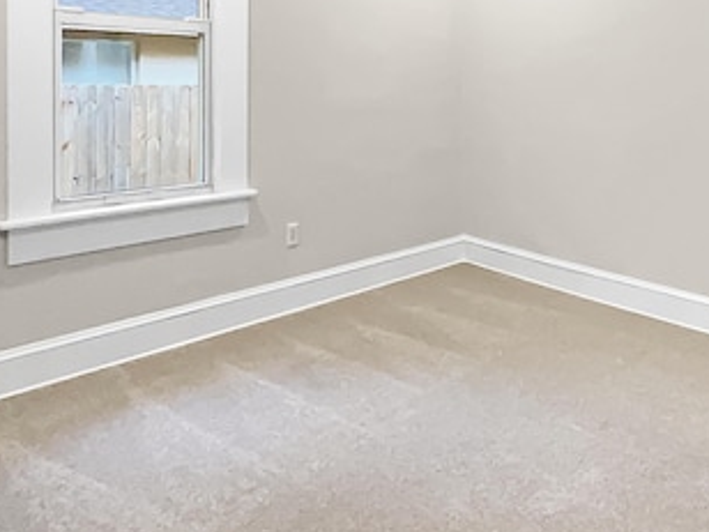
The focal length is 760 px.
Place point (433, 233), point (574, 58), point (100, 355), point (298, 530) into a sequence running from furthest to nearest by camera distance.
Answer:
point (433, 233) → point (574, 58) → point (100, 355) → point (298, 530)

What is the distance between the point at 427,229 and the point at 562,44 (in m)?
1.44

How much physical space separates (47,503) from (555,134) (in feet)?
10.3

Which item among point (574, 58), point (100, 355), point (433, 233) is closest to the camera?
point (100, 355)

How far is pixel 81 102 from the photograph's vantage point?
133 inches

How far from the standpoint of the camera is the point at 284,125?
3.99 meters

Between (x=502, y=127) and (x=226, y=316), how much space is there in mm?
2030

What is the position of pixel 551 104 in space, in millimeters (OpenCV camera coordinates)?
(1172, -960, 4332)

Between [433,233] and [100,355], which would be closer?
[100,355]

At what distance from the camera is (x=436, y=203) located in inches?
193

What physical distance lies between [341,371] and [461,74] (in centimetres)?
237

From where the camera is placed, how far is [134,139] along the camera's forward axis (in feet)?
11.7

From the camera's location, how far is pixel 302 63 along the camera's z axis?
4000mm

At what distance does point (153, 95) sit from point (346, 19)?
3.89 ft

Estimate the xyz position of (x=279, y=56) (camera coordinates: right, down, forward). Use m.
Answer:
(-0.37, -1.07, 3.90)

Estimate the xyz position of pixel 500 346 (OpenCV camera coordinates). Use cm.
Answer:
(71, 38, 362)

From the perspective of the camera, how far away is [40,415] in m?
3.10

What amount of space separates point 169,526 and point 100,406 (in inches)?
38.0

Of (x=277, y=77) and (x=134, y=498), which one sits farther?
(x=277, y=77)

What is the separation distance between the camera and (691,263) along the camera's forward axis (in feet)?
12.3

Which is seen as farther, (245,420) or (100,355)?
(100,355)

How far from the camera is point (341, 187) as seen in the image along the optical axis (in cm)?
433

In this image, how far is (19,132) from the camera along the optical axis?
124 inches
